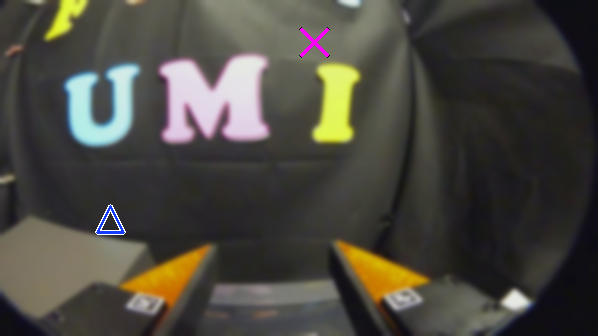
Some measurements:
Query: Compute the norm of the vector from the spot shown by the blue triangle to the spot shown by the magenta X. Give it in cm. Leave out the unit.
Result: 107.0
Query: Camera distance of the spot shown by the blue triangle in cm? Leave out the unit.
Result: 61.3
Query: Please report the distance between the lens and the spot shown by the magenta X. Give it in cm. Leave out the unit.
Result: 65.5
